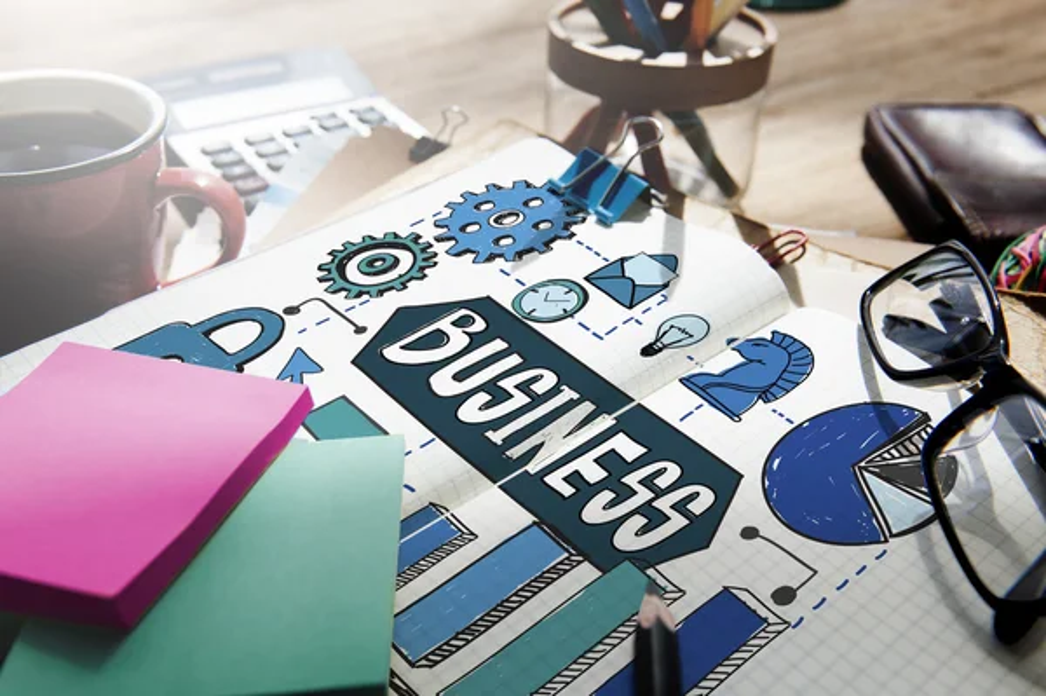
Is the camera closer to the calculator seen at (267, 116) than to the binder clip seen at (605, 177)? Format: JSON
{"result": false}

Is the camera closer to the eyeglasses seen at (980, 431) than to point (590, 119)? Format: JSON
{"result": true}

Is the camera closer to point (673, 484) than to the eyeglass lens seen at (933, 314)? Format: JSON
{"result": true}

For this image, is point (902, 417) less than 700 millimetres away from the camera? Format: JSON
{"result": true}

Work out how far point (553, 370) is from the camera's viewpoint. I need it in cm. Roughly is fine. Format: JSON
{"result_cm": 51}

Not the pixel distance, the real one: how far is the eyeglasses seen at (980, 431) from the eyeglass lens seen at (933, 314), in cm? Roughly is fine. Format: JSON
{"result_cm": 7}

